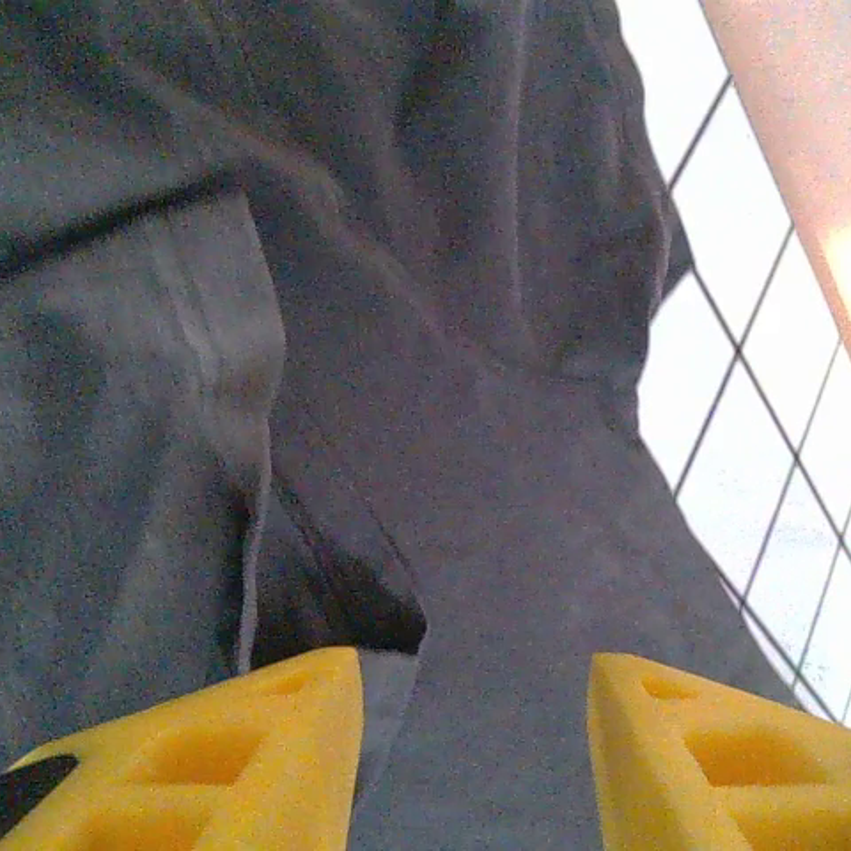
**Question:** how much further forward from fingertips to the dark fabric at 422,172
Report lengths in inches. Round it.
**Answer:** Approx. 7 inches.

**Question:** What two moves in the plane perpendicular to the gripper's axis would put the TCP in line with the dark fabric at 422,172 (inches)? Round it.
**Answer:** 1 inch to the left, 2 inches up.

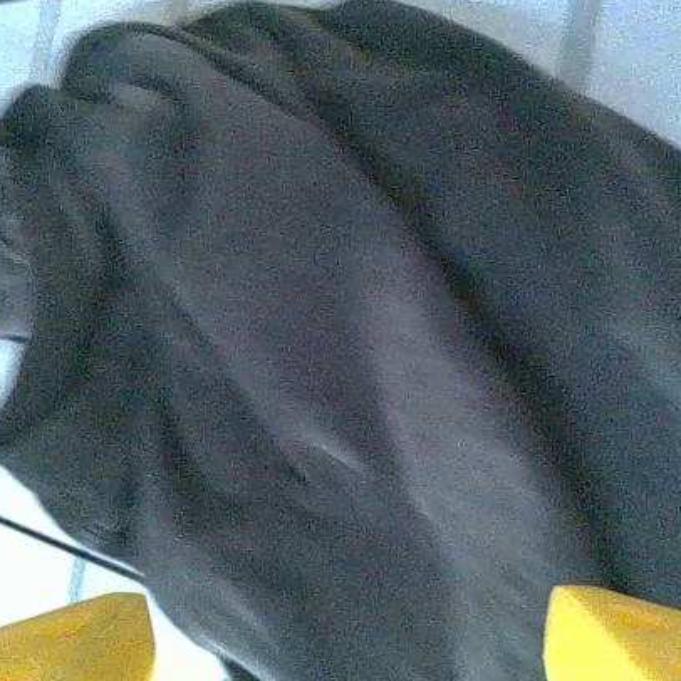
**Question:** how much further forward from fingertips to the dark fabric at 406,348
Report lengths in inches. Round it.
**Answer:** Approx. 5 inches.

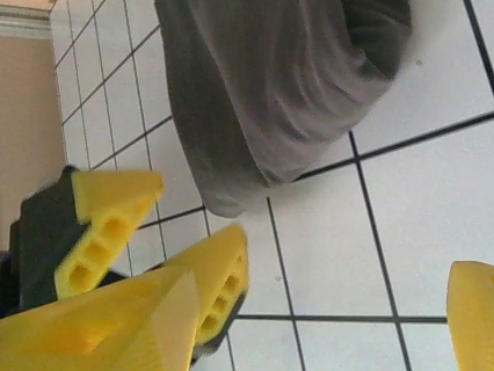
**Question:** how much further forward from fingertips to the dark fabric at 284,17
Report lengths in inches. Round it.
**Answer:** Approx. 8 inches.

